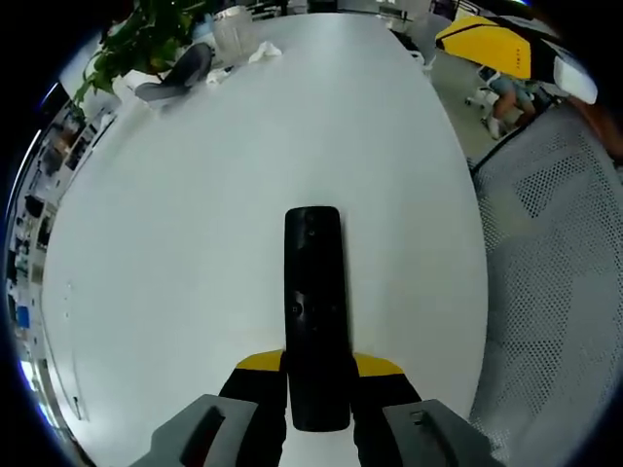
Input: Depth estimate for the black remote control at [314, 302], please.
A: 0.16 m
B: 0.11 m
Output: B
Input: Please determine whether the spot at pixel [312, 137] is closer to the camera than the spot at pixel [168, 332].
A: No
B: Yes
Output: A
Input: What distance separates the black remote control at [314, 302] from the spot at pixel [362, 370]?
A: 0.05 m
B: 0.02 m
Output: A
